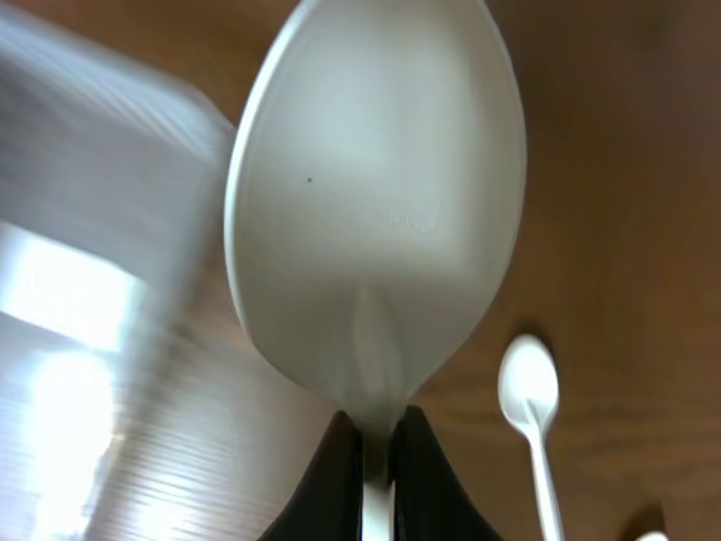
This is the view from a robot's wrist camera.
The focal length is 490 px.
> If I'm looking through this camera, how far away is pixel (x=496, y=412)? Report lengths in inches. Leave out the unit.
11.9
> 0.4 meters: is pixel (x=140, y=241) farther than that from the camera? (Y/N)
N
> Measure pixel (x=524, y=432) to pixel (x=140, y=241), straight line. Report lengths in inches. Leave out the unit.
10.1
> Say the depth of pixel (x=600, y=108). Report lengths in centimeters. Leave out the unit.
28.6
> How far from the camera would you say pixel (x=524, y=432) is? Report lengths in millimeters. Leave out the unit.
305
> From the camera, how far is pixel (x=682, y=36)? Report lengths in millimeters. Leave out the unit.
285
